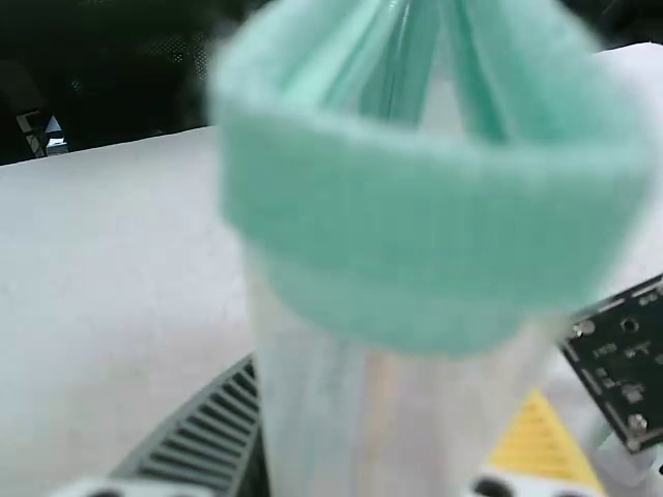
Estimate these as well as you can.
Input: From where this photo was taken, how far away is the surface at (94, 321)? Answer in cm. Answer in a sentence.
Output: The depth at the surface at (94, 321) is 28.7 cm.
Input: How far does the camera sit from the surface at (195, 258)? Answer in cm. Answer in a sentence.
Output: In this image, the depth of the surface at (195, 258) is roughly 32.6 cm.
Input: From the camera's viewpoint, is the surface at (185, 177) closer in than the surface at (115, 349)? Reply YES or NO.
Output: NO
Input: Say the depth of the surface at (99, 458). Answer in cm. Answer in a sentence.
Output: The surface at (99, 458) appears at a camera distance of 22.6 cm.
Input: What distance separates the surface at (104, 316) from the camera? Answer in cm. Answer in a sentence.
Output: From where the picture was taken, the surface at (104, 316) is about 28.9 cm away.
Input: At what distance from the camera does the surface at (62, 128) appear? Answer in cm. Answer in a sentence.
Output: Seen from the camera, the surface at (62, 128) lies at a depth of 59.4 cm.
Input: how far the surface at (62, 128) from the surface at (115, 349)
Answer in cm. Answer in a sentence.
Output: The direct distance between the surface at (62, 128) and the surface at (115, 349) works out to 44.2 cm.
